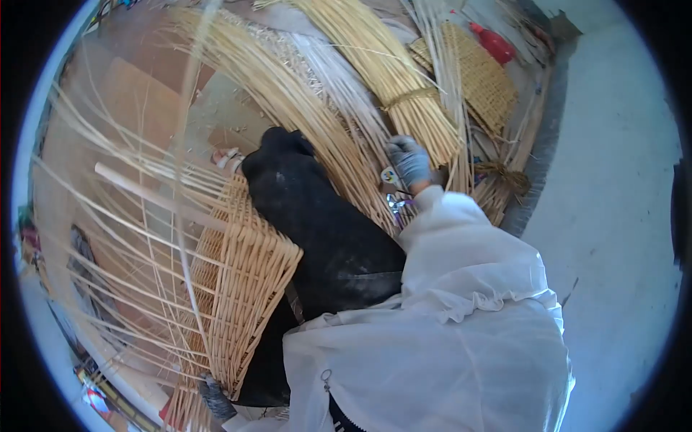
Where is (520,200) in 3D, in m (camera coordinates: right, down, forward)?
(0.709, -0.056, 0.731)

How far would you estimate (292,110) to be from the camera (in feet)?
2.236

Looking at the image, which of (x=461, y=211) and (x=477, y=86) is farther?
(x=477, y=86)

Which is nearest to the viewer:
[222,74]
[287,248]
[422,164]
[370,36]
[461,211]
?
[287,248]

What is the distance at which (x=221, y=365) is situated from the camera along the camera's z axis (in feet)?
1.033

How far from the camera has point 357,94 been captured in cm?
70.9

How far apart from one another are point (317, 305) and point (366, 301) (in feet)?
0.283

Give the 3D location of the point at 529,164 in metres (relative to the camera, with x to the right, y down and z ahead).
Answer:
(0.835, -0.235, 0.770)

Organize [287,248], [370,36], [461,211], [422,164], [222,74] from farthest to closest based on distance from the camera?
[222,74] > [370,36] > [422,164] > [461,211] > [287,248]

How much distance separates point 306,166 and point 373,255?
18.3 cm

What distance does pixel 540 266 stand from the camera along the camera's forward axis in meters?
0.243

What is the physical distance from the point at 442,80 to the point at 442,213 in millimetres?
624

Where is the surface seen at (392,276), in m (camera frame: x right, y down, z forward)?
(0.071, 0.110, 0.373)

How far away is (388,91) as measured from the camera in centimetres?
61.4

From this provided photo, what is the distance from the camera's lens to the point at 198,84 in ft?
2.191

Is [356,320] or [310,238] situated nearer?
[310,238]

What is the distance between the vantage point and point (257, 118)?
27.77 inches

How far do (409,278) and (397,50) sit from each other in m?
0.724

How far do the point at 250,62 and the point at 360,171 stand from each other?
0.632 metres

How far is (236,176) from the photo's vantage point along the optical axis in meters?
0.561

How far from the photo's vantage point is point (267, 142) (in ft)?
1.219

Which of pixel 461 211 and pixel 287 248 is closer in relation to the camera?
pixel 287 248

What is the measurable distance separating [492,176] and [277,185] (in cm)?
85.3
